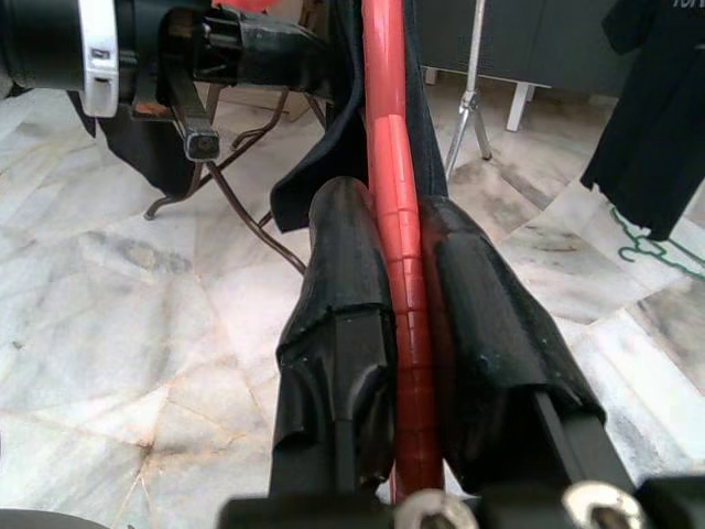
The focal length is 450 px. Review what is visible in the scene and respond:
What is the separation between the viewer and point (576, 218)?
1.21m

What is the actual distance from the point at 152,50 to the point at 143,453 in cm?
83.6

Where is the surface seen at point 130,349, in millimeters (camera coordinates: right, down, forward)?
(-490, 197, 963)

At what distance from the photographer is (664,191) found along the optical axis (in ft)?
3.05

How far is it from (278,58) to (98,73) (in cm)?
7.4

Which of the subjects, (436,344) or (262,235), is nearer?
(436,344)

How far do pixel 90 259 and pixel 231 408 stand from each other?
0.59 m

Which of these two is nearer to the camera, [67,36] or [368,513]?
[368,513]

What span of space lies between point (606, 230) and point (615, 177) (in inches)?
6.78

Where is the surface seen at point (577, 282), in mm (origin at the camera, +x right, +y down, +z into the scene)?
(522, 56, 1051)

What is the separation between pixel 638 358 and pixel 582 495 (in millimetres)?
1015

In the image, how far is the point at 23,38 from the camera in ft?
0.51

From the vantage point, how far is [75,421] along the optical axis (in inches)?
33.67

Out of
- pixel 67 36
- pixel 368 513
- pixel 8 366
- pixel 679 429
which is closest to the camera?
pixel 368 513

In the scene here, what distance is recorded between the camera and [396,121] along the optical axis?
0.315 ft

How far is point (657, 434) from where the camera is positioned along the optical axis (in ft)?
2.64

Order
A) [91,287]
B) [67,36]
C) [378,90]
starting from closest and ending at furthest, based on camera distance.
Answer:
[378,90] → [67,36] → [91,287]

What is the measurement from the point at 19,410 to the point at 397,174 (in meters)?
1.08

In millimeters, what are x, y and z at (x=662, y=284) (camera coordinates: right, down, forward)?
(711, 60, 1035)

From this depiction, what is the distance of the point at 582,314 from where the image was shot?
0.98m

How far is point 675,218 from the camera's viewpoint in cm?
95.0

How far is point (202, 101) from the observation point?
0.19 meters

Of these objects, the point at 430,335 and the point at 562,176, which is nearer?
the point at 430,335
